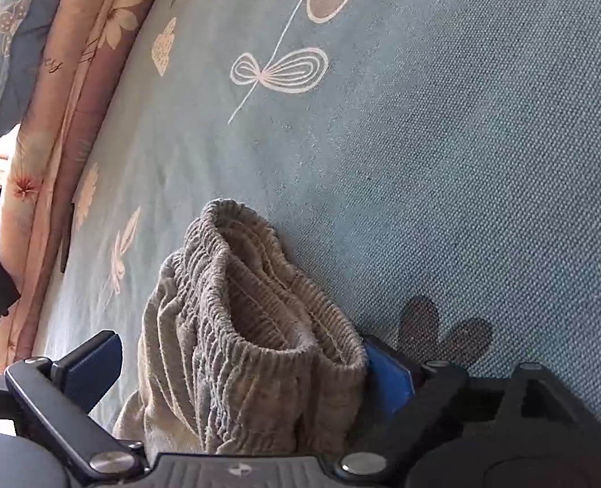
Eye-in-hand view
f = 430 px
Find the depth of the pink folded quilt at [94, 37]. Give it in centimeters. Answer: 74.0
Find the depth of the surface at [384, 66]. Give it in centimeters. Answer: 16.9
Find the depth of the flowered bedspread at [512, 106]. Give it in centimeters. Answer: 11.6
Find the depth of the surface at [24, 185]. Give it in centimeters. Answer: 86.8
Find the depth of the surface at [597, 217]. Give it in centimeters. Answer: 9.0
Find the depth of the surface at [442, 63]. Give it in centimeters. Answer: 14.2
